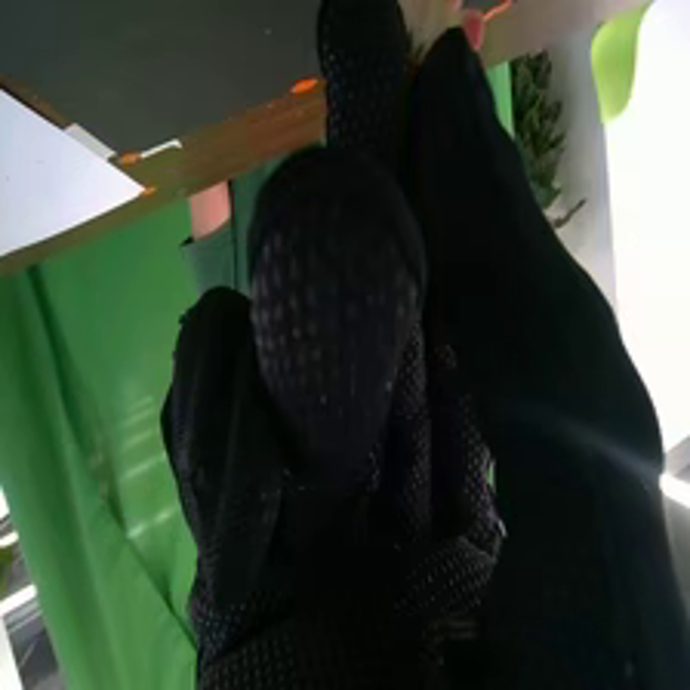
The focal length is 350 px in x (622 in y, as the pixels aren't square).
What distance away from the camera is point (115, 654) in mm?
1372

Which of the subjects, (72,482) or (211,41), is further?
(72,482)

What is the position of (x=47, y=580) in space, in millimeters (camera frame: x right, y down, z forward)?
(-1064, 474, 1222)

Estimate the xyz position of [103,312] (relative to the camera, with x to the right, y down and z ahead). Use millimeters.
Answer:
(-874, -61, 1230)

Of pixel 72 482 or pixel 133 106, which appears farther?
pixel 72 482

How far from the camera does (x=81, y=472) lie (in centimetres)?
123.8

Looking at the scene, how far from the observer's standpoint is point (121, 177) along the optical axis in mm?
244

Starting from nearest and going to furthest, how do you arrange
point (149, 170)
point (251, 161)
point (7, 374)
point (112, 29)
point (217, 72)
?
point (112, 29), point (217, 72), point (149, 170), point (251, 161), point (7, 374)

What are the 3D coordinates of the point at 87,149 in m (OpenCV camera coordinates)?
(-0.146, -0.061, 0.194)

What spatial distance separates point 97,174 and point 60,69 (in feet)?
0.334

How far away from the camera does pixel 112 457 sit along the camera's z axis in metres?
1.269

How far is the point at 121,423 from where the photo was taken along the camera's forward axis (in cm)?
127.2

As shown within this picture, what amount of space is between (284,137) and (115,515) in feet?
4.350

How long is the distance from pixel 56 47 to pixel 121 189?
152mm

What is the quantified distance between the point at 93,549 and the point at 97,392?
34.6 cm

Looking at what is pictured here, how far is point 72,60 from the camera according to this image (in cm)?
13.5

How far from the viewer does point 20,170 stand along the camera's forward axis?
0.602ft

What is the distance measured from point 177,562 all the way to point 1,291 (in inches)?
30.32

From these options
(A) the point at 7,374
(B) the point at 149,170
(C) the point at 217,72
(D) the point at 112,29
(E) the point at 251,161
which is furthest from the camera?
(A) the point at 7,374

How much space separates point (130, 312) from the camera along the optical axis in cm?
125.7

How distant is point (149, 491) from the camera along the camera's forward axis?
51.60 inches

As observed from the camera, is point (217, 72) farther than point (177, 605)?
No

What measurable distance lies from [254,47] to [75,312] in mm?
1363
